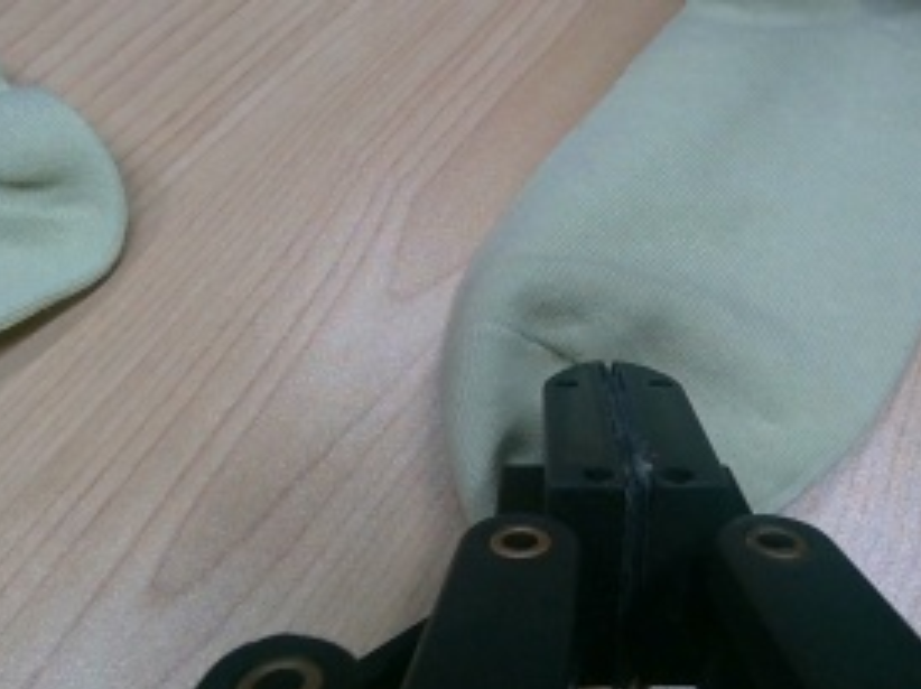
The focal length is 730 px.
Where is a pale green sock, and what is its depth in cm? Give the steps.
Position in the image: (727, 236)
Edge pixels: (595, 112), (915, 341)
Size in pixels = sqrt((915 - 595)^2 + (341 - 112)^2) = 393 px
True size: about 7.5 cm
Depth = focal length * true size / size in pixels = 730 * 7.5 / 393 = 13.9 cm
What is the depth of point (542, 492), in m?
0.082
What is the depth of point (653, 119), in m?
0.139
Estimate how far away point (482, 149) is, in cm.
14.6
